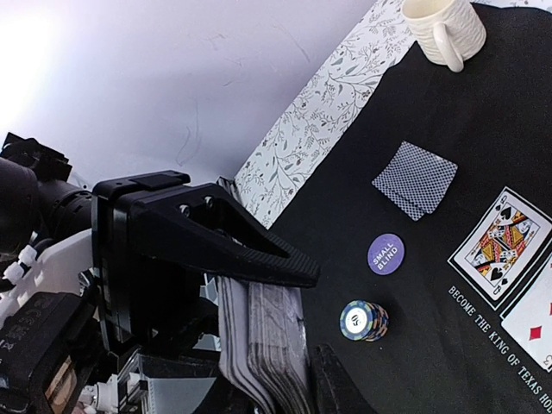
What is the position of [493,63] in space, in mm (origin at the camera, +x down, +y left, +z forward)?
(-175, -266, 265)

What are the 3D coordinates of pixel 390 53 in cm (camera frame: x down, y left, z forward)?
(-25.7, -19.0, 42.7)

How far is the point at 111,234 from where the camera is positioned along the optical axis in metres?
0.116

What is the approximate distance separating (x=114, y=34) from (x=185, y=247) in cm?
60.1

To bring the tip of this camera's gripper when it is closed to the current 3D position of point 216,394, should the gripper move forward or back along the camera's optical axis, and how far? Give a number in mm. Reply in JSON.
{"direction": "back", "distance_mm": 30}

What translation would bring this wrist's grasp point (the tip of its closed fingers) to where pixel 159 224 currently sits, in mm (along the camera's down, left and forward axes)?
(-45, 47, 14)

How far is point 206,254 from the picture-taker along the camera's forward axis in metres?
0.109

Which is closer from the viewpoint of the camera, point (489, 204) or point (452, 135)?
point (489, 204)

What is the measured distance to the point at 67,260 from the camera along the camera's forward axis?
0.342 ft

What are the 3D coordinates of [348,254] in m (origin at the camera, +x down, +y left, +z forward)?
(0.060, -0.087, 0.351)

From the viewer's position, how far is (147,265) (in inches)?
4.97

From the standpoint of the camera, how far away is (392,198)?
32.8 cm

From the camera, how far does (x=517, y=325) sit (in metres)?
0.173

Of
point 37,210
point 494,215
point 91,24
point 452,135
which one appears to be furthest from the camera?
point 91,24

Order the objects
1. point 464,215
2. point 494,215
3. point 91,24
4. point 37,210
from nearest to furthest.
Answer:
point 37,210 < point 494,215 < point 464,215 < point 91,24

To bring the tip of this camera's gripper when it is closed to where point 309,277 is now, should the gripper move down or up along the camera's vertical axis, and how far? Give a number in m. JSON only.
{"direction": "up", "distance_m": 0.023}

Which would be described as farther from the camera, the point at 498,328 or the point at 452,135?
the point at 452,135

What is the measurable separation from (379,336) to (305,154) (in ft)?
1.070

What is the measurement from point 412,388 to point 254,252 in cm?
23.1

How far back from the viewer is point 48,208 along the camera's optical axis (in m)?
0.143

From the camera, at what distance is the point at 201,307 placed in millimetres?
164

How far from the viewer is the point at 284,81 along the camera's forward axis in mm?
649

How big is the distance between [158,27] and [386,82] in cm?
45.9

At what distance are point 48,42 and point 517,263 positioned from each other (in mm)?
835

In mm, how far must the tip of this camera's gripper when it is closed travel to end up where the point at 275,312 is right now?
16

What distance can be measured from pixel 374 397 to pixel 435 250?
0.163 meters

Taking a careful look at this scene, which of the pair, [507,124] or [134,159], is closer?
[507,124]
